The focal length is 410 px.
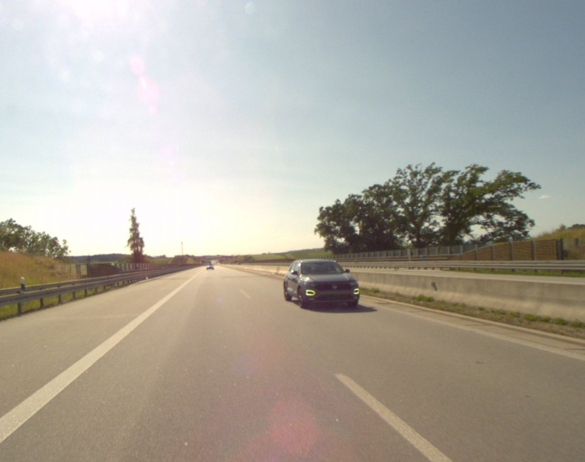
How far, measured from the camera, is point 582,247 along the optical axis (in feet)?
104

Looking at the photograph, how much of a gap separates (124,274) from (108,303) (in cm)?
1444

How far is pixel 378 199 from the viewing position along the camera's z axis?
265 feet

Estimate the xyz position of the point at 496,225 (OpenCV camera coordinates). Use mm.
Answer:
(28091, -368, 67080)

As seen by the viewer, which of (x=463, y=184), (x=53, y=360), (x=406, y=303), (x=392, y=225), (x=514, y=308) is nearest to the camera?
(x=53, y=360)

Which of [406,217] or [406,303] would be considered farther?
[406,217]

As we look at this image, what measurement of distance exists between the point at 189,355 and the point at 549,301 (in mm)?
7689

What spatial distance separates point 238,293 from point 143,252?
56953 millimetres

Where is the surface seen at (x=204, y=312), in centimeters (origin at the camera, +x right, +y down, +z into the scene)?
(-300, 269, 1316)

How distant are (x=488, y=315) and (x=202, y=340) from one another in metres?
7.18

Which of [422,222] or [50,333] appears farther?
[422,222]

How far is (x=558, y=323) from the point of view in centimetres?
943

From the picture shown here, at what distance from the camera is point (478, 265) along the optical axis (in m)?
35.3

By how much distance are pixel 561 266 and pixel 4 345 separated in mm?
29668

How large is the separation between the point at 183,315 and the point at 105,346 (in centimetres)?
489

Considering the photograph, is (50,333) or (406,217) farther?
(406,217)

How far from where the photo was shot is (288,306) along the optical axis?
46.7 ft

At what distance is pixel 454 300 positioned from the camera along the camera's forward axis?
13.1m

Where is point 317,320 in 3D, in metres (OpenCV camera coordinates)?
(0.53, 2.37, 10.94)

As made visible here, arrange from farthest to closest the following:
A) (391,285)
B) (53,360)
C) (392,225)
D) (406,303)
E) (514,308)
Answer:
(392,225) > (391,285) > (406,303) > (514,308) > (53,360)

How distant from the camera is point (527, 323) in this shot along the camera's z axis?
9.97m

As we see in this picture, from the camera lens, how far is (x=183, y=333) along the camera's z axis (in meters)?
9.22

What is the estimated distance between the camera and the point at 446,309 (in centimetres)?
1228
